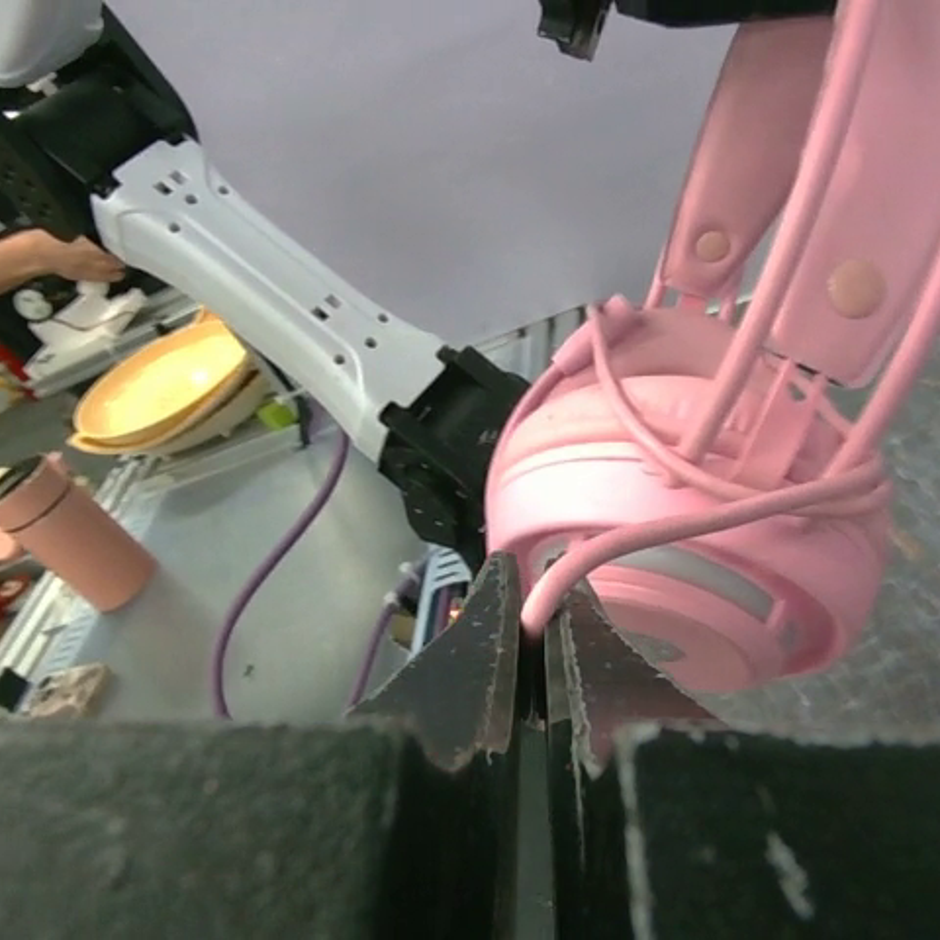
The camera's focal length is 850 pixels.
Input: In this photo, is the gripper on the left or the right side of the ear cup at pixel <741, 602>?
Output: left
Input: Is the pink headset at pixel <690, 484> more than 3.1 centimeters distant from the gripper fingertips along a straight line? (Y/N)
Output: Y
